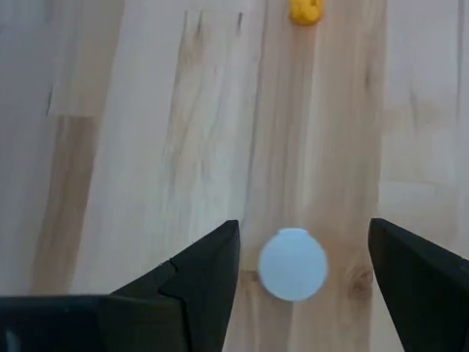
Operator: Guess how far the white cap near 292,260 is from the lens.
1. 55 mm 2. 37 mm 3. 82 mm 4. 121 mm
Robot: 4. 121 mm
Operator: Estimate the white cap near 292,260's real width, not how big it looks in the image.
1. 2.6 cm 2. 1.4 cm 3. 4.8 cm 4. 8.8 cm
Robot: 1. 2.6 cm
